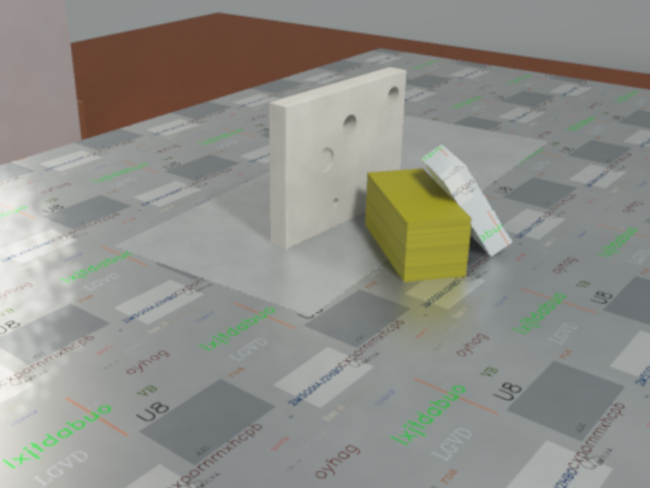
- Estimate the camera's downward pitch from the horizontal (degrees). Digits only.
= 25
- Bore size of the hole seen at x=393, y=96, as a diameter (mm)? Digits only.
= 21
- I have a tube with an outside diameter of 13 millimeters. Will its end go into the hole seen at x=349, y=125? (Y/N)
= Y
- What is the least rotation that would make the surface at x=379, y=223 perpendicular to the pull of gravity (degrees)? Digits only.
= 90
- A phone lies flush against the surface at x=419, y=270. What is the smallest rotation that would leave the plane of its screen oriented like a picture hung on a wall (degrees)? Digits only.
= 0
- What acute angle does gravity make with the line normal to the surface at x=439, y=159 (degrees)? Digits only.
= 34
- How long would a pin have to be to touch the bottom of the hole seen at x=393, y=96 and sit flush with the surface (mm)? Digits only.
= 12
